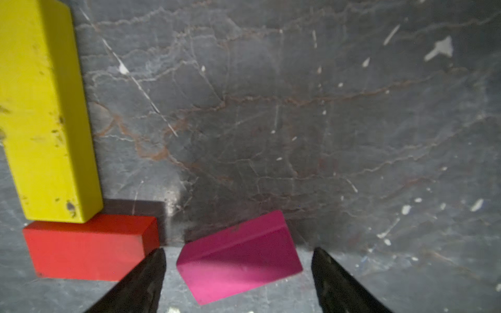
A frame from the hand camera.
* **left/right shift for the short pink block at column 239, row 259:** left by 0.2 centimetres
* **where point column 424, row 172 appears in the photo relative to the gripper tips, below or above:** above
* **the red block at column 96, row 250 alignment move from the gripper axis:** left by 7.2 centimetres, up by 1.1 centimetres
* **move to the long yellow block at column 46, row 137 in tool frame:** left by 8.0 centimetres, up by 6.3 centimetres, forward by 0.3 centimetres
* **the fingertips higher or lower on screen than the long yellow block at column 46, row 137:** lower
